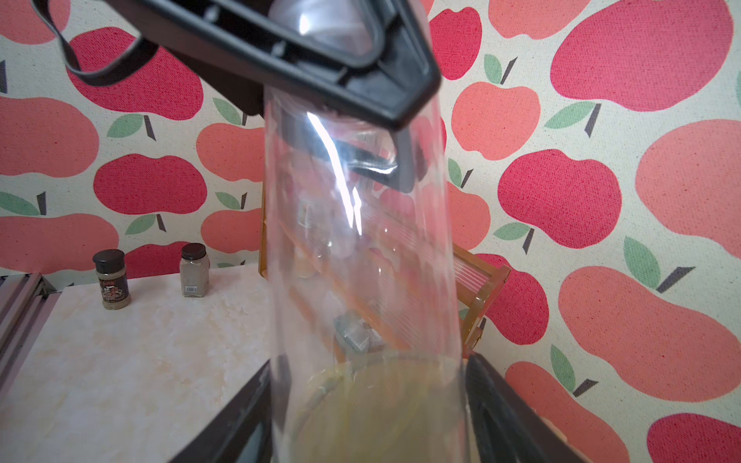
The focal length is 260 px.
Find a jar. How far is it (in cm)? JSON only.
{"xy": [194, 262], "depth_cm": 53.6}
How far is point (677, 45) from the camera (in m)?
0.331
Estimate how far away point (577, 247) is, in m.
0.422
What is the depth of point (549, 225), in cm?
45.2
